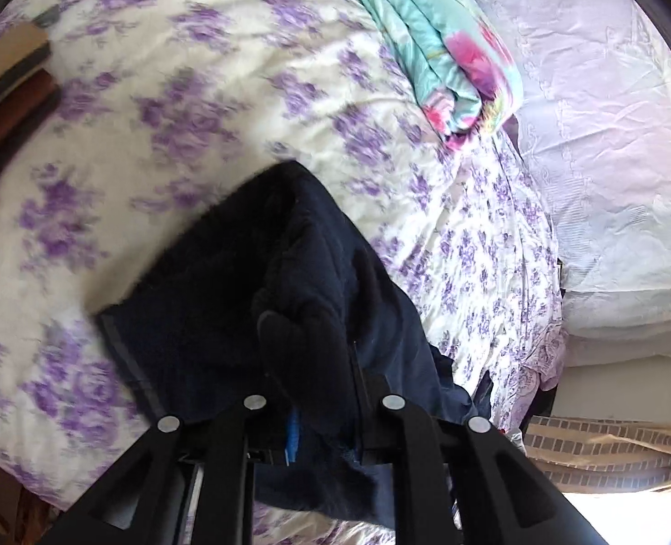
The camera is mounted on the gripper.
I'd like the distance from the camera to the bed cover at (188, 95). (in cm) No need to be exact. Answer "absent" if you can't see it.
Answer: 13 centimeters
Between the surface at (203, 80) and the surface at (179, 323), what's closest to the camera?
Answer: The surface at (179, 323)
I'd like to know the distance between the surface at (120, 451) and the surface at (289, 499). (in cm) No need to be exact.
Answer: 12 centimeters
